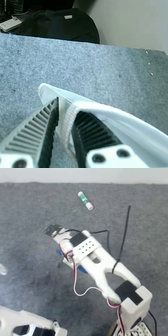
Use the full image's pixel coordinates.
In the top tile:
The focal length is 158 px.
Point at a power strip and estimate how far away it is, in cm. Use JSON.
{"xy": [10, 23], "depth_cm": 145.7}
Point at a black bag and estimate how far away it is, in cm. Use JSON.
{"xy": [60, 26], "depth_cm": 89.0}
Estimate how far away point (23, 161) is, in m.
0.072
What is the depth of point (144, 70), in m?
0.547
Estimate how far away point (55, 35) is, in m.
0.841
